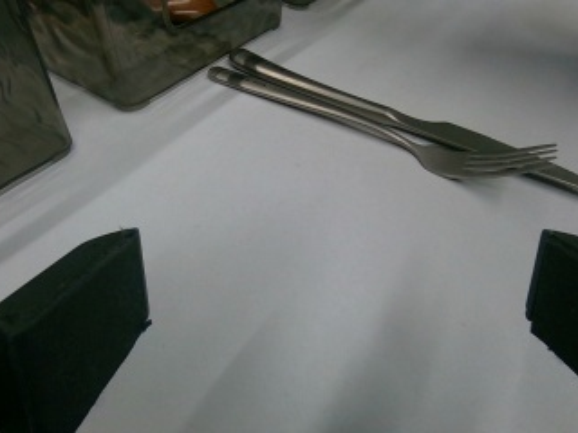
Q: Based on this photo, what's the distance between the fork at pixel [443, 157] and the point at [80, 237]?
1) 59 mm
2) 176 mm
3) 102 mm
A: 2
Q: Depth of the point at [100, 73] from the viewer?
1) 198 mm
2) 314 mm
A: 1
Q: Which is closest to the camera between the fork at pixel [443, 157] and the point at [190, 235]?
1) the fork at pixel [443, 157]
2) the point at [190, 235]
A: 2
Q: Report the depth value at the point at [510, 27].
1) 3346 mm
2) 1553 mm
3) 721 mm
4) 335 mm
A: 4
